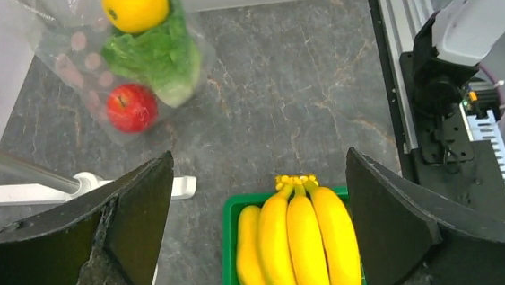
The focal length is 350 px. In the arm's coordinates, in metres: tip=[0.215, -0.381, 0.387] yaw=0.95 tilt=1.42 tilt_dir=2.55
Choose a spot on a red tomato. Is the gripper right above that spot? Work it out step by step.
Red tomato: at (130, 105)
Where the gripper would land: (308, 258)
Offset right in the picture: about -0.250 m
Offset up in the picture: about 0.222 m
Picture right, in the arm's axes = (cos(yaw), sin(yaw)) = (cos(0.95), sin(0.95)) = (0.582, 0.813)
Picture up, in the arm's axes = (-sin(yaw), cos(yaw)) = (-0.813, 0.582)
Move = offset right * picture right + offset up * picture up = -0.250 * (0.582, 0.813) + 0.222 * (-0.813, 0.582) = (-0.326, -0.074) m
Goal = tip + move = (0.215, -0.381) + (-0.326, -0.074) = (-0.111, -0.455) m
Distance to move = sqrt((-0.326)^2 + (-0.074)^2) = 0.334 m
Lined up (within 0.02 m)? 0.334 >= 0.02, so no
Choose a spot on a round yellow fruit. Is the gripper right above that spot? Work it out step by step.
Round yellow fruit: at (134, 1)
Where the gripper would land: (308, 258)
Offset right in the picture: about -0.180 m
Offset up in the picture: about 0.277 m
Picture right, in the arm's axes = (cos(yaw), sin(yaw)) = (cos(0.95), sin(0.95)) = (0.582, 0.813)
Picture up, in the arm's axes = (-sin(yaw), cos(yaw)) = (-0.813, 0.582)
Move = offset right * picture right + offset up * picture up = -0.180 * (0.582, 0.813) + 0.277 * (-0.813, 0.582) = (-0.330, 0.015) m
Goal = tip + move = (0.215, -0.381) + (-0.330, 0.015) = (-0.115, -0.366) m
Distance to move = sqrt((-0.330)^2 + 0.015^2) = 0.330 m
Lined up (within 0.02 m)? 0.330 >= 0.02, so no
